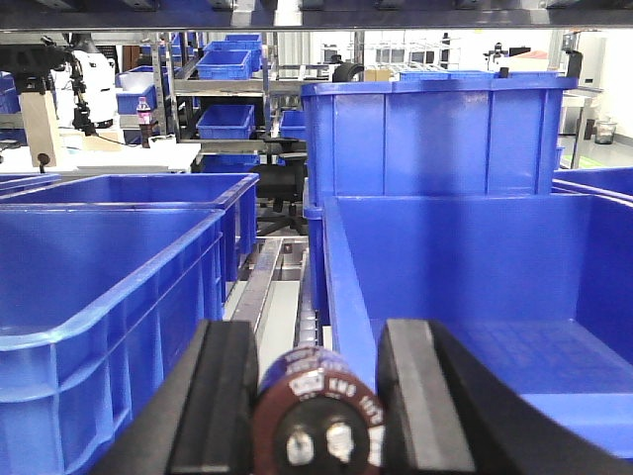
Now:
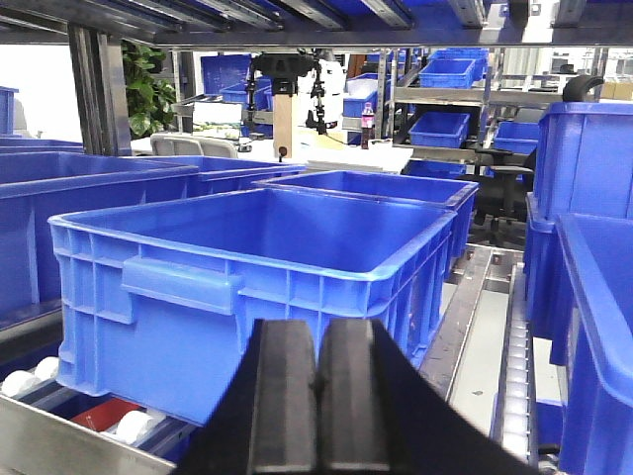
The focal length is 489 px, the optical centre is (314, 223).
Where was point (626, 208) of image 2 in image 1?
[383, 185]
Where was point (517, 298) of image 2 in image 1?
[306, 285]
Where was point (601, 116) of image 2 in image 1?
[349, 96]
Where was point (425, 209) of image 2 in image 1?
[191, 211]
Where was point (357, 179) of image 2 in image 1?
[125, 184]
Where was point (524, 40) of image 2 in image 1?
[277, 23]
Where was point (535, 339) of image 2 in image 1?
[324, 328]
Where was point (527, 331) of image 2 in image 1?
[316, 319]
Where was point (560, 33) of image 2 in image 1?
[308, 16]
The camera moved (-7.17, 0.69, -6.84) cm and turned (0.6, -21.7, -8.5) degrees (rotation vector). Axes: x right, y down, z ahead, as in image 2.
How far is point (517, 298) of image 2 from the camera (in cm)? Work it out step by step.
In image 1: (306, 285)
Lens distortion: small
Corrected for the turn = (306, 285) rotated by (-0.6, 21.7, 8.5) degrees = (488, 307)
Disparity in x = 488 - 517 = -29 px
Pixels from centre = 488 - 314 = 174 px
Depth = (focal length * move right - pixels from centre * move ahead) / disparity = (489 * (-7.17) - 174 * (-6.84)) / (-29) = (-3506.13 - (-1190.16)) / (-29) = -2315.97 / (-29) = 79.9 cm
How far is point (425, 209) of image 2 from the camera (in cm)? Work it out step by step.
In image 1: (191, 211)
Lens distortion: small
Corrected for the turn = (191, 211) rotated by (-0.6, 21.7, 8.5) degrees = (381, 212)
Disparity in x = 381 - 425 = -44 px
Pixels from centre = 381 - 314 = 67 px
Depth = (focal length * move right - pixels from centre * move ahead) / disparity = (489 * (-7.17) - 67 * (-6.84)) / (-44) = (-3506.13 - (-458.28)) / (-44) = -3047.85 / (-44) = 69.3 cm
